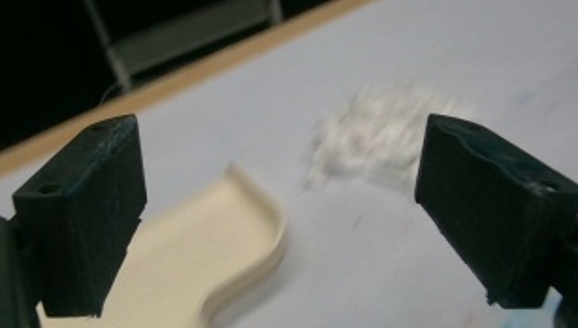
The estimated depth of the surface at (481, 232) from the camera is 0.091 m.
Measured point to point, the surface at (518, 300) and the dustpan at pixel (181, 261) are 0.257 m apart.
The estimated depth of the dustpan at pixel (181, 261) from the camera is 0.302 m.
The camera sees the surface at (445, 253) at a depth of 0.270 m.
